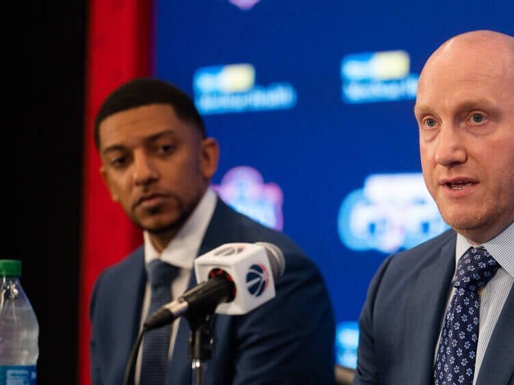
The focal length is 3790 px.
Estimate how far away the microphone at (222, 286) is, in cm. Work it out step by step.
Edge pixels: (145, 319), (275, 296)
Real size across the view ≈ 13.5 cm
Apparent size = √((275 − 145)² + (319 − 296)²) = 132 px
Depth = focal length × real size / apparent size = 3790 × 13.5 / 132 = 387.6 cm
